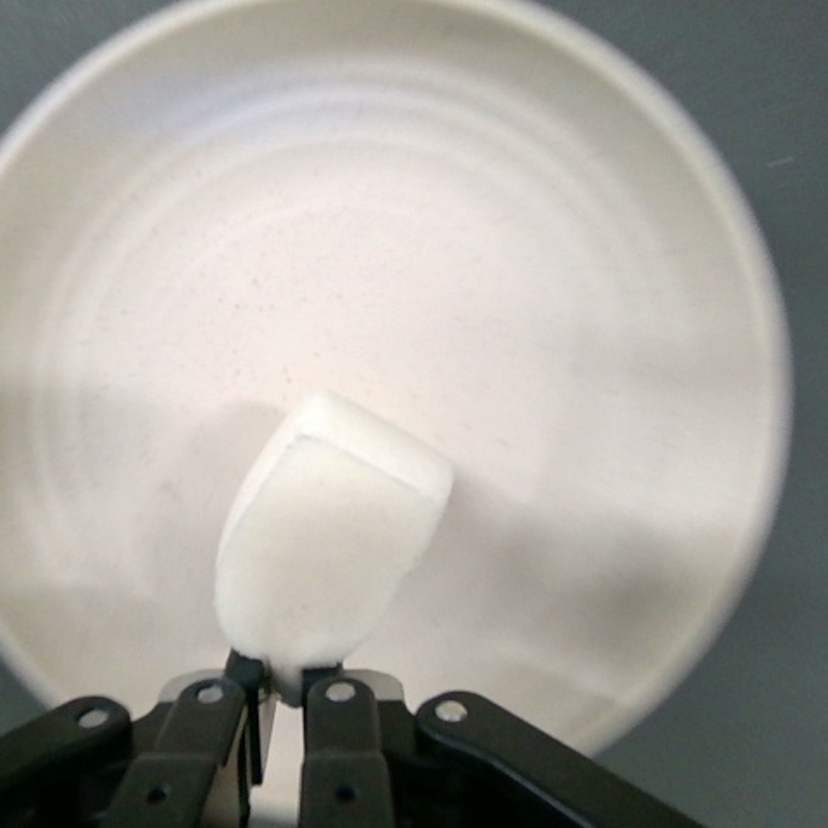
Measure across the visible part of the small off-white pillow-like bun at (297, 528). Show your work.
True size: about 3.8 cm
Opposite edges: (240, 491), (396, 593)
Size in the image = sqrt((396 - 240)^2 + (593 - 491)^2) = 186 px
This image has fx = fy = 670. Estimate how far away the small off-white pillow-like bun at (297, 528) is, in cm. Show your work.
Depth = focal length * true size / size in the image = 670 * 3.8 / 186 = 13.7 cm
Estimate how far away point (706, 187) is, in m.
0.164
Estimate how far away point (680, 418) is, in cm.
17.6
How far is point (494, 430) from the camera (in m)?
0.179
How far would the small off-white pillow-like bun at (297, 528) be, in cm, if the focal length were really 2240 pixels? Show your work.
Depth = focal length * true size / size in the image = 2240 * 3.8 / 186 = 45.8 cm
